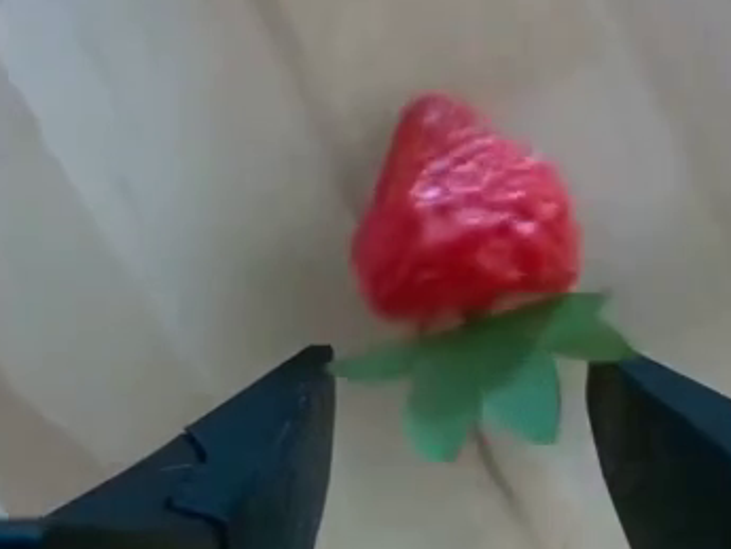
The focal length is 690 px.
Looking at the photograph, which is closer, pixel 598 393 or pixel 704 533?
pixel 704 533

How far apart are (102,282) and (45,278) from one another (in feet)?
0.033

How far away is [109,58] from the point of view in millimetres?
114

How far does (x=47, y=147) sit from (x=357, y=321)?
5.9 cm

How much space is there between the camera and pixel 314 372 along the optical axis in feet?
0.315

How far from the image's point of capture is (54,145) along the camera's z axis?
0.117 metres

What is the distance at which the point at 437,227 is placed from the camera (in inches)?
3.72

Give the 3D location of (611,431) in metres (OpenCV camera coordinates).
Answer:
(0.034, 0.022, 0.095)

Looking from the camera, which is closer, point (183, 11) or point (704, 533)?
point (704, 533)

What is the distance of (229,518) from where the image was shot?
0.206ft

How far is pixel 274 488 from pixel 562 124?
70 mm

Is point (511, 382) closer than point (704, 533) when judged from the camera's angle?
No

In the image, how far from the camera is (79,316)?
0.399 feet

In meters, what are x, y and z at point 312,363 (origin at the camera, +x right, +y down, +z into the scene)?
(-0.007, 0.013, 0.099)

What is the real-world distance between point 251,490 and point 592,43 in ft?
0.269

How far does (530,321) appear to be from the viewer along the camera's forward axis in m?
0.110

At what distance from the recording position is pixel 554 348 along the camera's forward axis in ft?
0.361

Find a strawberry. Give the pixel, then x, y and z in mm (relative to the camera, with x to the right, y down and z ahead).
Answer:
(465, 240), at (14, -5, 94)
